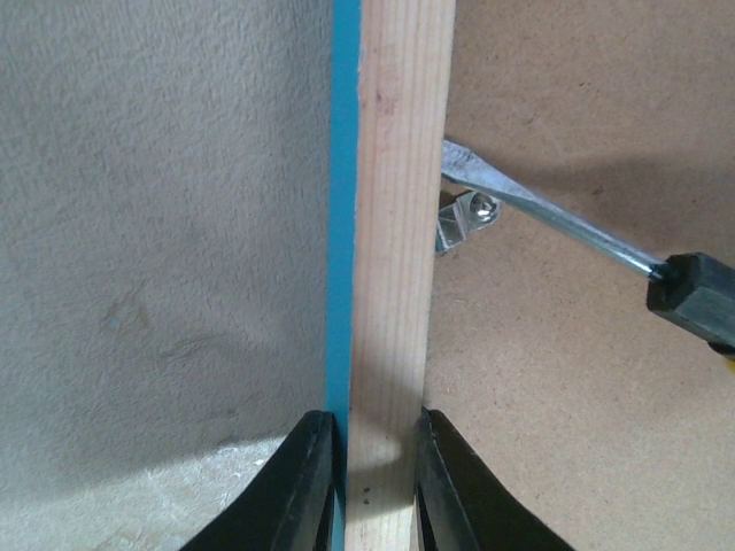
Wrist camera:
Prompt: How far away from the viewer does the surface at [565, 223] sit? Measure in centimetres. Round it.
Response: It's 9 cm away.

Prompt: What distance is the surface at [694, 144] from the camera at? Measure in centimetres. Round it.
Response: Maybe 10 cm.

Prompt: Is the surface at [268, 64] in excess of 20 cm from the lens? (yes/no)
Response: no

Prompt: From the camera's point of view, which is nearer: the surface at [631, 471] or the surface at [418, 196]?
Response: The surface at [418, 196], by the look of it.

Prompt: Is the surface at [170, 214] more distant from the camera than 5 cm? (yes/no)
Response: yes

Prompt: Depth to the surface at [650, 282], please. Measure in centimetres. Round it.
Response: Depth: 8 cm.

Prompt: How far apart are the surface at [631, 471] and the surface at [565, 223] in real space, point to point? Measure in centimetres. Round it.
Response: About 8 cm.

